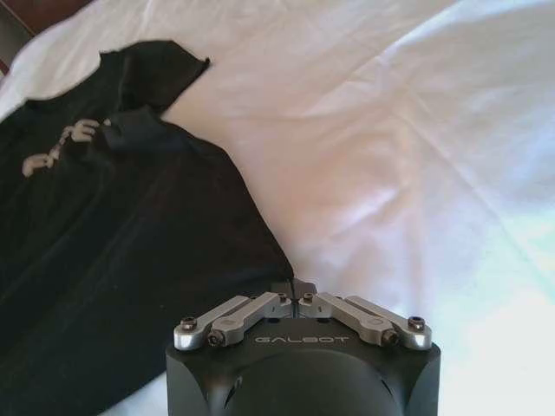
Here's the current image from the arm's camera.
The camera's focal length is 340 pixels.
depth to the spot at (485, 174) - 21.6 cm
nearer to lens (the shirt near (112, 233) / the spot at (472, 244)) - The spot at (472, 244)
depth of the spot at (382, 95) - 28.8 cm
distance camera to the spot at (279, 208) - 27.6 cm
